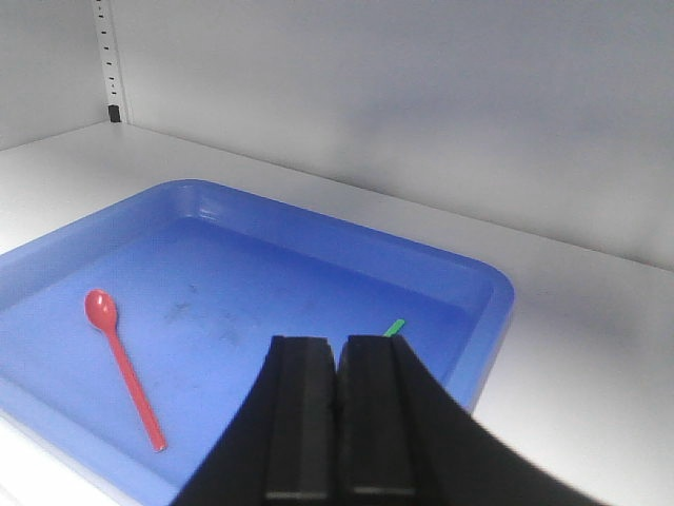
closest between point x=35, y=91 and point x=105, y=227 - Point x=105, y=227
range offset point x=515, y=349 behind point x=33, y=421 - 102 mm
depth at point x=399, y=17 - 488 mm
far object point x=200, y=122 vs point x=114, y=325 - Point x=200, y=122
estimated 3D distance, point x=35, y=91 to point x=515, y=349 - 624 mm
